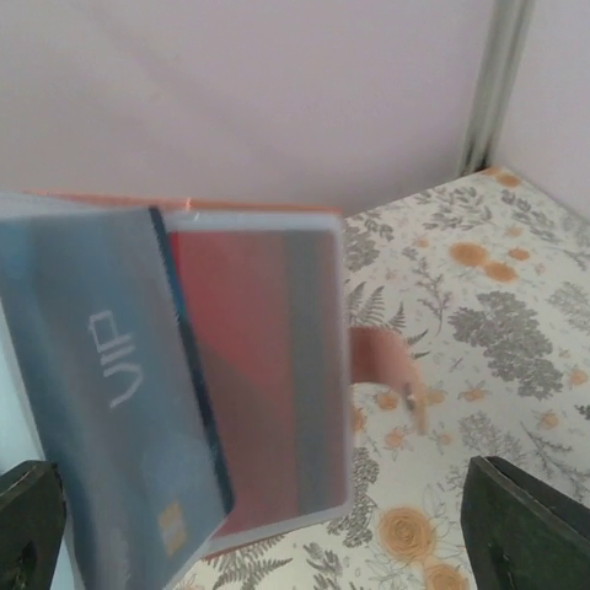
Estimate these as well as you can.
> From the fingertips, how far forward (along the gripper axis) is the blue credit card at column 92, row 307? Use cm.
1.6 centimetres
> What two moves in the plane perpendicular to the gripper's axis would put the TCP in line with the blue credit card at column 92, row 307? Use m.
0.033 metres left, then 0.028 metres up
